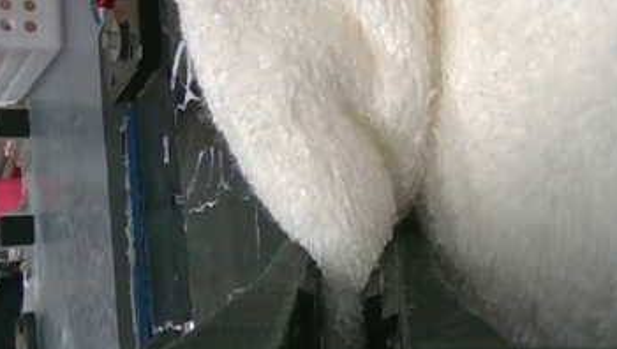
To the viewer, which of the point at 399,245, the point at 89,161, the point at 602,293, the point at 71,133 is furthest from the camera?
the point at 71,133

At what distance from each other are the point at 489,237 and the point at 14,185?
2.689ft

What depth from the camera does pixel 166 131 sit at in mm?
338

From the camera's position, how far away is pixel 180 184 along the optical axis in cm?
31.6

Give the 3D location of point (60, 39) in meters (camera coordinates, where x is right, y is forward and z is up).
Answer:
(-0.177, 0.574, 0.098)

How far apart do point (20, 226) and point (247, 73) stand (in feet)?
2.335

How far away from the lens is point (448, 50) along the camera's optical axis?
12.8cm

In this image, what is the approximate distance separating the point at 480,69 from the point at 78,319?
47.0 cm

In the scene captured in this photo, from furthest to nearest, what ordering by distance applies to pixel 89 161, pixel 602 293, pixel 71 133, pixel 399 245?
pixel 71 133
pixel 89 161
pixel 399 245
pixel 602 293

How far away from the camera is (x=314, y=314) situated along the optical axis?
0.351 feet

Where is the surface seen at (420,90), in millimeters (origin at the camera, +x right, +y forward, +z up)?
(19, 129, 14)

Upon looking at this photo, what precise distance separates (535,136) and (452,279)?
0.031 metres

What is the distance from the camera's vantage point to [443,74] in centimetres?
12.9

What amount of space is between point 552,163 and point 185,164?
209 millimetres

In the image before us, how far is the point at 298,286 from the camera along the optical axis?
10.5 centimetres

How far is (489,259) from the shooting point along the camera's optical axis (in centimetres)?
12.3

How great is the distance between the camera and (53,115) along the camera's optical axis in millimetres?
629

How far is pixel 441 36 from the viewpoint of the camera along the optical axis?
0.422ft

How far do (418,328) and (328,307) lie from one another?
3.4 centimetres

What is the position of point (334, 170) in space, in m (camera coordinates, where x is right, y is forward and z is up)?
(0.004, 0.125, 0.001)

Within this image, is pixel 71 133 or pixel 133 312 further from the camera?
pixel 71 133

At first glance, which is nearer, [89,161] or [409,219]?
[409,219]

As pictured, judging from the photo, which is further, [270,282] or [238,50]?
[238,50]
